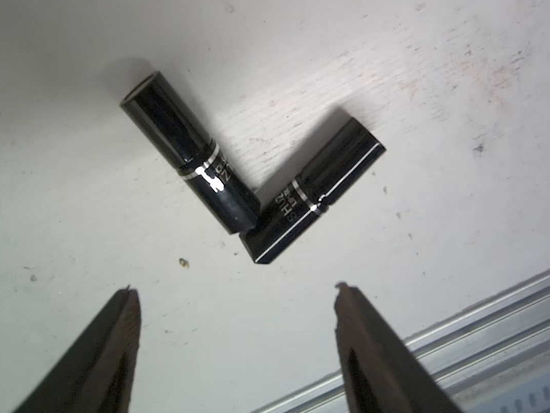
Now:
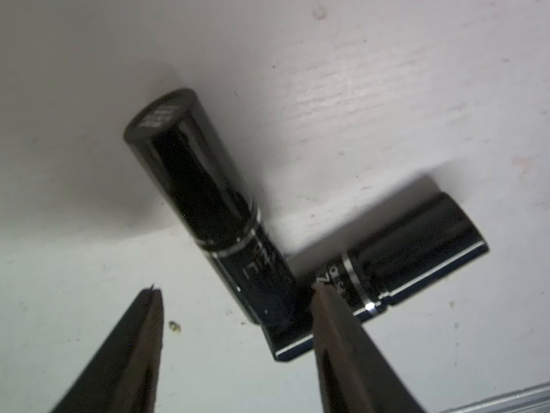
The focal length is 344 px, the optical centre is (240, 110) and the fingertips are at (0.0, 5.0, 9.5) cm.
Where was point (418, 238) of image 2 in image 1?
[336, 150]
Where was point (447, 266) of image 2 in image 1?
[360, 165]
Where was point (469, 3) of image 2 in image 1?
out of view
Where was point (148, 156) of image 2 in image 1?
[136, 115]
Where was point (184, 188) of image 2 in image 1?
[162, 132]
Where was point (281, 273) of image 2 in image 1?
[248, 198]
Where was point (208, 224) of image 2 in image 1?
[181, 153]
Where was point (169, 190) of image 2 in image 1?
[152, 134]
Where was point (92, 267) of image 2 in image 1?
[117, 217]
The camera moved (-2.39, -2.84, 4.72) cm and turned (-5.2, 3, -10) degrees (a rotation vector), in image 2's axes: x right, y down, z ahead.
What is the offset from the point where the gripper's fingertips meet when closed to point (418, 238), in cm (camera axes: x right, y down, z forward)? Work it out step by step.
Match in image 1: (336, 150)
Lens distortion: small
With the camera's turn undone = (336, 150) rotated by (5.2, -3, 10) degrees = (311, 133)
Disparity in x = 311 − 418 = -107 px
Pixels from centre = 311 − 240 = 71 px
Depth = (focal length × move right − pixels from centre × move ahead) ÷ disparity = (344 × (-2.39) − 71 × 4.72) ÷ (-107) = (-822.16 − 335.12) ÷ (-107) = -1157.28 ÷ (-107) = 10.8 cm
Right of the camera ≈ 5.6 cm
Down from the camera ≈ 3.8 cm
Offset = (right, down, depth) − fingertips = (5.6, 3.8, 10.8) − (0.0, 5.0, 9.5) = (5.6, -1.2, 1.3) cm
Would closing now pinch that exact spot? no
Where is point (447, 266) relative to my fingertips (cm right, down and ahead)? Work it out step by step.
Match in image 1: (360, 165)
Lens distortion: small
With the camera's turn undone = (360, 165) rotated by (5.2, -3, 10) degrees = (331, 151)
Disparity in x = 331 − 447 = -116 px
Pixels from centre = 331 − 240 = 91 px
Depth = (focal length × move right − pixels from centre × move ahead) ÷ disparity = (344 × (-2.39) − 91 × 4.72) ÷ (-116) = (-822.16 − 429.52) ÷ (-116) = -1251.68 ÷ (-116) = 10.8 cm
Right of the camera ≈ 6.5 cm
Down from the camera ≈ 4.6 cm
Offset = (right, down, depth) − fingertips = (6.5, 4.6, 10.8) − (0.0, 5.0, 9.5) = (6.5, -0.4, 1.3) cm
Would closing now pinch that exact spot? no
